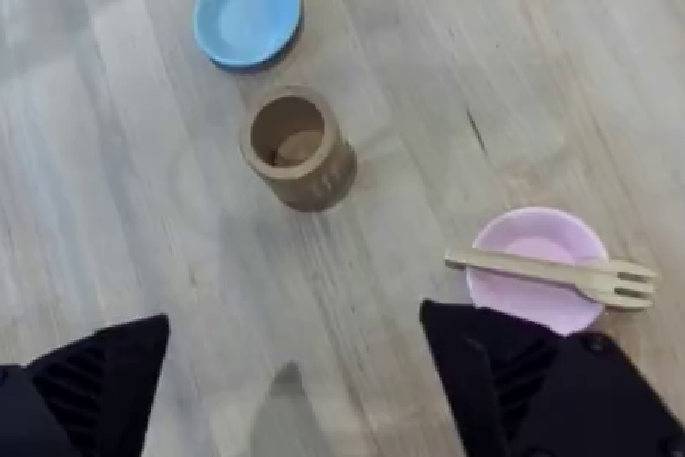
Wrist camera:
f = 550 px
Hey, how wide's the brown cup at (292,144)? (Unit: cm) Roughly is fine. 5 cm
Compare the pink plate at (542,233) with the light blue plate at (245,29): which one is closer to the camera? The pink plate
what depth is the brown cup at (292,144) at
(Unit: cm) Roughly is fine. 36 cm
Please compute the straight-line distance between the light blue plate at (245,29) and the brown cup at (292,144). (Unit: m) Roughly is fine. 0.10 m
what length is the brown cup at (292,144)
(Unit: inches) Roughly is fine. 3 in
